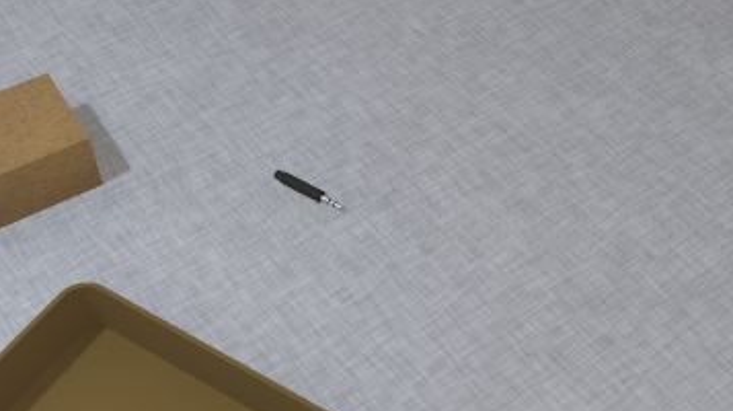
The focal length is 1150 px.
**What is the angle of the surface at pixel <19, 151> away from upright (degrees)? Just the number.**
90

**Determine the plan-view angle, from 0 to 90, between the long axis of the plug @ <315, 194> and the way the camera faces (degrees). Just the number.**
54

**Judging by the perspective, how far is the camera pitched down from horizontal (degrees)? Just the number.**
50

